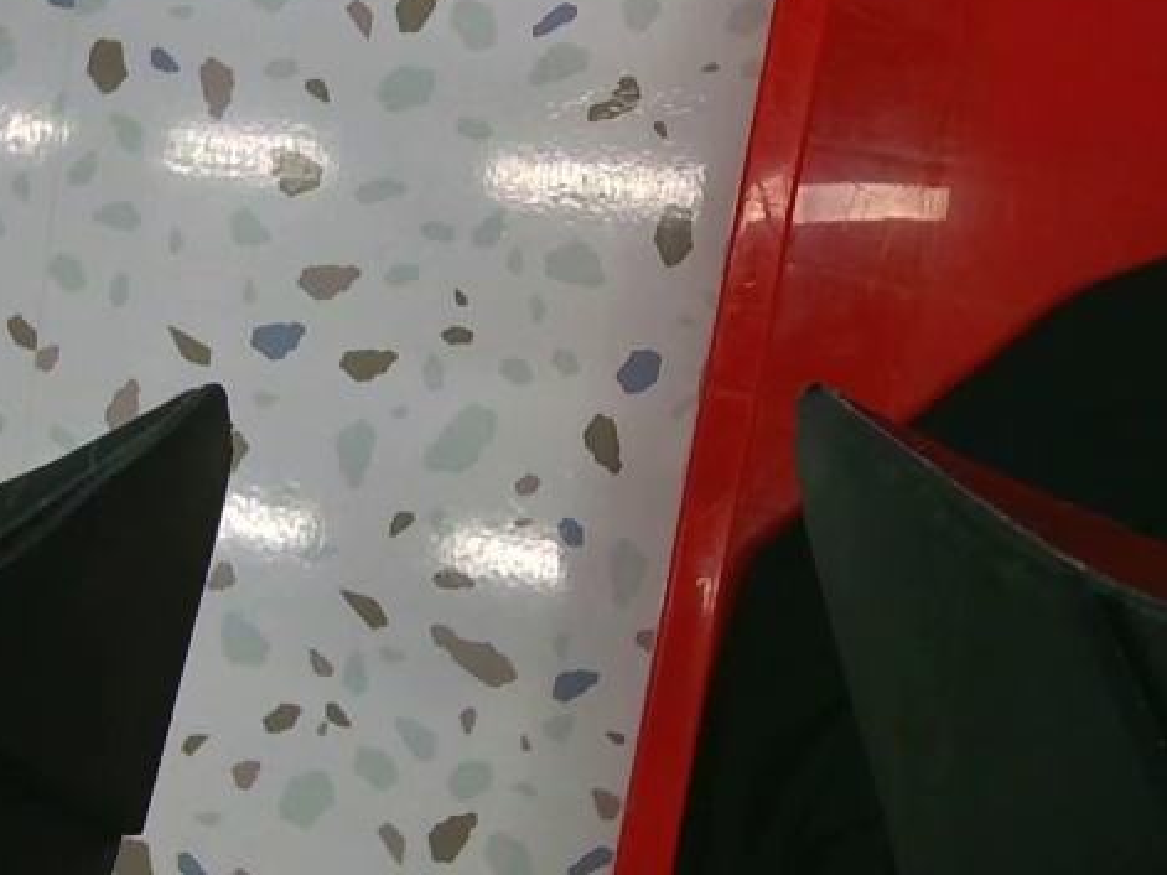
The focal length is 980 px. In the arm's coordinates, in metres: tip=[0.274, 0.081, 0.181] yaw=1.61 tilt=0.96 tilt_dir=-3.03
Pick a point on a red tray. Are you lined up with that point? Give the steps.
Red tray: pixel (1024, 100)
Spot straight below the gripper: (571, 390)
Error right in the picture ≈ 0.143 m
Error up in the picture ≈ 0.089 m
Picture right, in the arm's axes = (cos(yaw), sin(yaw)) = (cos(1.61), sin(1.61)) = (-0.039, 0.999)
Picture up, in the arm's axes = (-sin(yaw), cos(yaw)) = (-0.999, -0.039)
Move = error right × picture right + error up × picture up = 0.143 × (-0.039, 0.999) + 0.089 × (-0.999, -0.039) = (-0.094, 0.139) m
New position = tip + move = (0.274, 0.081) + (-0.094, 0.139) = (0.180, 0.220) m
Distance to move = √((-0.094)² + 0.139²) = 0.168 m
Lined up (within 0.02 m)? 0.168 ≥ 0.02, so no
